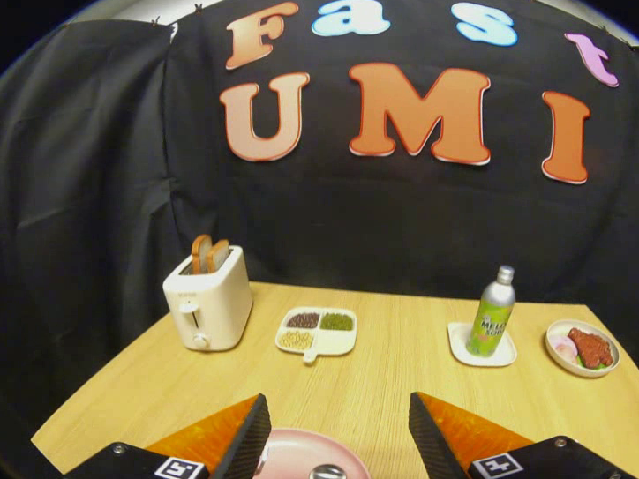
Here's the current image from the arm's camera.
lens-to-wooden table seen at <386, 374> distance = 407 mm
the spot at pixel <284, 241> depth estimate = 880 mm
camera-to-spot at pixel <372, 300> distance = 663 mm
the spot at pixel <169, 186> observed depth = 907 mm
the spot at pixel <451, 184> camera range = 666 mm
the spot at pixel <393, 176> z distance from camera = 710 mm
the wooden table seen at <386, 374> to the spot at pixel <284, 241> straight line = 572 mm
depth to the spot at pixel <547, 217> = 592 mm
